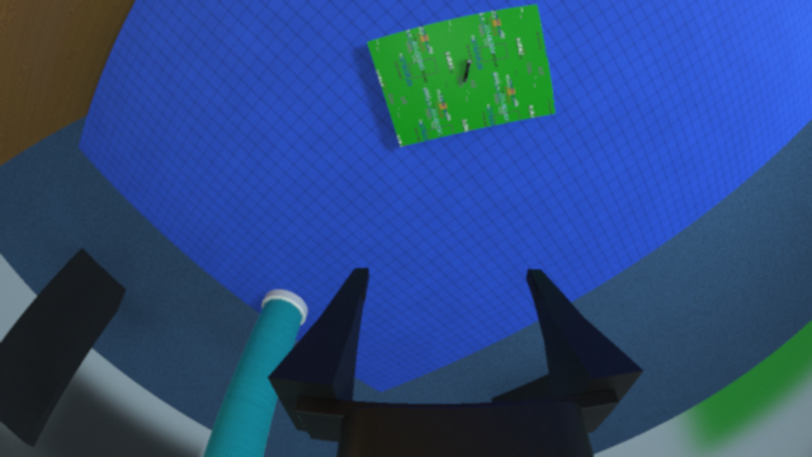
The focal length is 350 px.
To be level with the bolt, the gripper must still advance 29.7 centimeters.
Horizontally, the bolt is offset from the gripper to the right.
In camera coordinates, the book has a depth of 38.1 centimeters.
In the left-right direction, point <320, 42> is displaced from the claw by 13.8 centimeters to the left.
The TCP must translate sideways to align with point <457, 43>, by 2.9 centimeters to the right.
